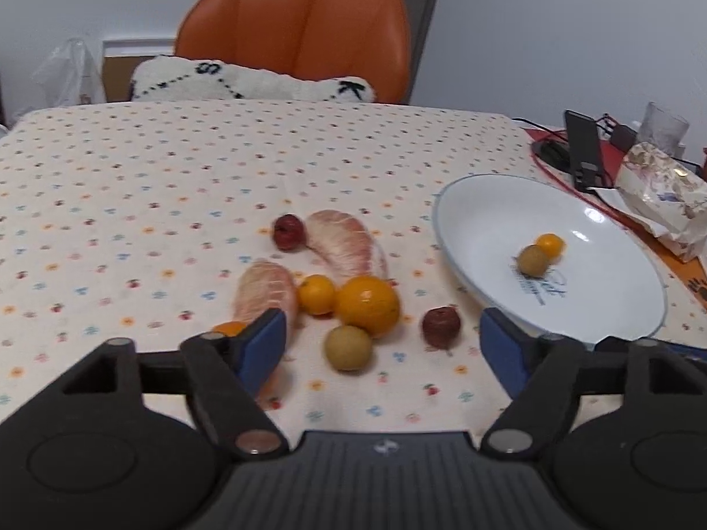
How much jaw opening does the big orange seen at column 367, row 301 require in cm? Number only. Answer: 3.8
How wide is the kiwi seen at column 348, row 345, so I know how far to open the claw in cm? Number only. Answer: 2.6
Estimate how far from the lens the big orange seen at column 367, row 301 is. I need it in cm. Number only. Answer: 23.7
